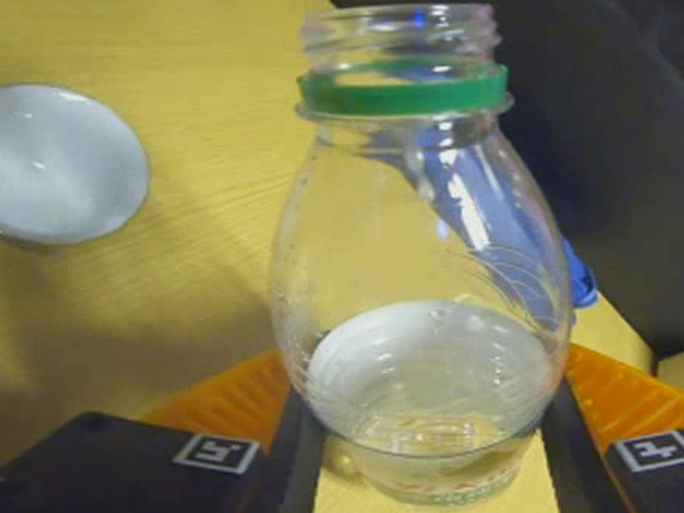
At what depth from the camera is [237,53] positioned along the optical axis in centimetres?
32.7

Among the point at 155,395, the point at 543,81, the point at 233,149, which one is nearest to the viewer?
the point at 155,395

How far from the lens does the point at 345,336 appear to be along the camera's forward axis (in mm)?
92

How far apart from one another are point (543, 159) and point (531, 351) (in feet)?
1.606

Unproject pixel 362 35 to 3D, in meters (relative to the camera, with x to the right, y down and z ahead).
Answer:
(0.002, -0.043, 0.070)

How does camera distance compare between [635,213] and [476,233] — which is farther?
[635,213]

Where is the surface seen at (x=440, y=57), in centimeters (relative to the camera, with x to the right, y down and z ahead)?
(1.6, -3.9, 7.1)

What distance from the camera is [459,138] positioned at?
78 millimetres

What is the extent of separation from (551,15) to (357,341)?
478 mm

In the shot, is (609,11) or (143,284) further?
(609,11)

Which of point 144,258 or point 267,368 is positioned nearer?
point 267,368

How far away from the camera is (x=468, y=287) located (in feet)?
0.275

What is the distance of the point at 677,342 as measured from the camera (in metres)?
0.536

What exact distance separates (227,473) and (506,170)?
0.088m

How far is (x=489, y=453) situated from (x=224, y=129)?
0.866 ft

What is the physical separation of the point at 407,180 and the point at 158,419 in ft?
0.297

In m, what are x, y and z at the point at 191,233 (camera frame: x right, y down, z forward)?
(-0.081, -0.011, 0.231)

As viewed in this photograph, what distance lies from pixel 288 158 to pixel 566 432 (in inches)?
10.66

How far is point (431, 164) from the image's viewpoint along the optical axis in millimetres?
78

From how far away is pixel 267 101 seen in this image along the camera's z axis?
327mm

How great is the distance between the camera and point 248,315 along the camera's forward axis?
0.757 feet

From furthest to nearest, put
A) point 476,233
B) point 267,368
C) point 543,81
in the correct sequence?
point 543,81 > point 267,368 > point 476,233

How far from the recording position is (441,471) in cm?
10.6
